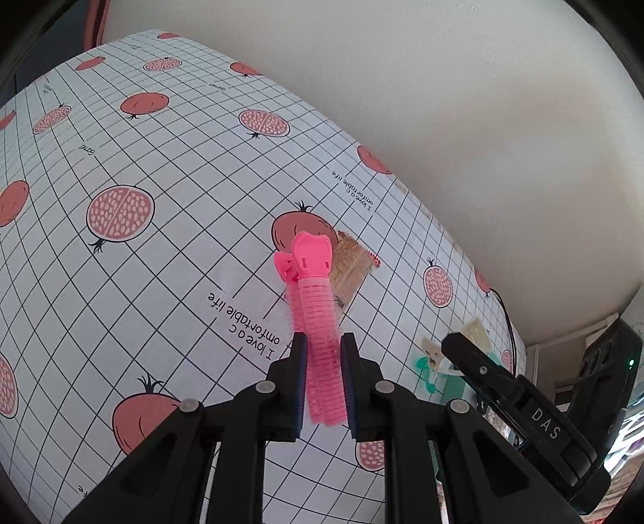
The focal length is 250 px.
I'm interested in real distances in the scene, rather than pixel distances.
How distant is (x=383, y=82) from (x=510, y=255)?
0.42 meters

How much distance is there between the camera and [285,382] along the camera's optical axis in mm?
80

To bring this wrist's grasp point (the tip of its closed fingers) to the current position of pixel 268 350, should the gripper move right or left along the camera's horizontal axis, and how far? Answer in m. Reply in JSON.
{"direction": "left", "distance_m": 0.041}

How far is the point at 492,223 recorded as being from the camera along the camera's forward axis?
390mm

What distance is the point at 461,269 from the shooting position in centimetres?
36.1

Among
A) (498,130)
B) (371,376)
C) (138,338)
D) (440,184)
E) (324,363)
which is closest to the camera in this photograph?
(371,376)

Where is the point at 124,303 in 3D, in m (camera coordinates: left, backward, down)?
(0.146, -0.140, 0.019)

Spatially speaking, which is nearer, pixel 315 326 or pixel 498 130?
pixel 315 326

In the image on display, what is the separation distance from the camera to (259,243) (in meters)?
0.21

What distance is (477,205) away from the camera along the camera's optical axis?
384 millimetres

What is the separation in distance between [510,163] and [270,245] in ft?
1.35

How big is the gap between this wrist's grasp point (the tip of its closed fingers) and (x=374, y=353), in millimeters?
116

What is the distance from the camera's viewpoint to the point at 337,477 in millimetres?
163

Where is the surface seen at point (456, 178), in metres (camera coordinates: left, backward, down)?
(-0.245, -0.375, -0.179)

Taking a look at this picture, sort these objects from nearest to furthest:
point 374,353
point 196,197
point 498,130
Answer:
point 196,197 → point 374,353 → point 498,130

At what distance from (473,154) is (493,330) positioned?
312 millimetres

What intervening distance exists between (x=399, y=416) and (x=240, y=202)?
0.21 meters

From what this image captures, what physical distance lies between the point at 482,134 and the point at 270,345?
43.6 cm

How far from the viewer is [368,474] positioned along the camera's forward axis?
0.575 feet

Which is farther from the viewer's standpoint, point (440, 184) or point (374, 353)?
point (440, 184)

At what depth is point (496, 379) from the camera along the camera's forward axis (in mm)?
103

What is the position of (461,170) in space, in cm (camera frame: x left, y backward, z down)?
(-25.0, -35.9, -19.0)

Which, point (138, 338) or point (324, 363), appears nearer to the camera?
point (324, 363)

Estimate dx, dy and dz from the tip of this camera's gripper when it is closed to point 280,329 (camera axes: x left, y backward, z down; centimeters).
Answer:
(3.2, -6.3, 0.7)

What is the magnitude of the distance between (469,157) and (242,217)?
38.1 centimetres

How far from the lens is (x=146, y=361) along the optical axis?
0.14 meters

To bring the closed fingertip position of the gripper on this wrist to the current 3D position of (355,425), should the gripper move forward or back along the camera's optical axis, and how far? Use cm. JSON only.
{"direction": "back", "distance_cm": 6.5}
